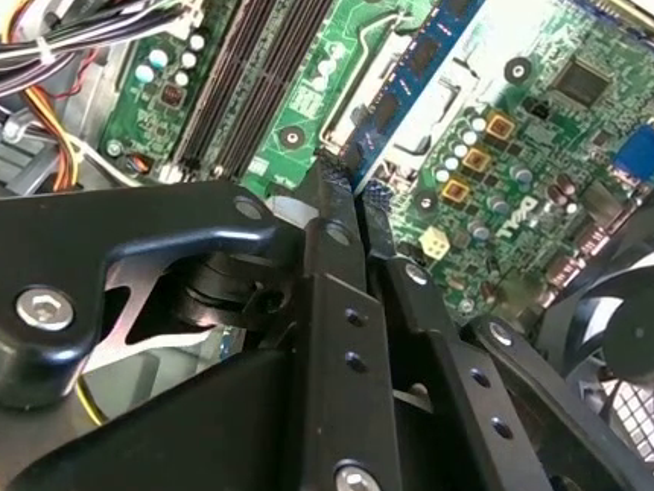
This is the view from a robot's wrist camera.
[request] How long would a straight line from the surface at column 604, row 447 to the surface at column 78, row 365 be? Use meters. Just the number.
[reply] 0.081
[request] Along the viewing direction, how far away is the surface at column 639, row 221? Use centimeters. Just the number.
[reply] 25.1
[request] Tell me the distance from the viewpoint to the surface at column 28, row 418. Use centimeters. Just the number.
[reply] 6.8
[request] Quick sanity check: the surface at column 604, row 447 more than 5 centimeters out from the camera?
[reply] yes
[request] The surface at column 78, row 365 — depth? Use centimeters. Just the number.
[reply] 6.9
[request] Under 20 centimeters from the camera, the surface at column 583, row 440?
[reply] yes
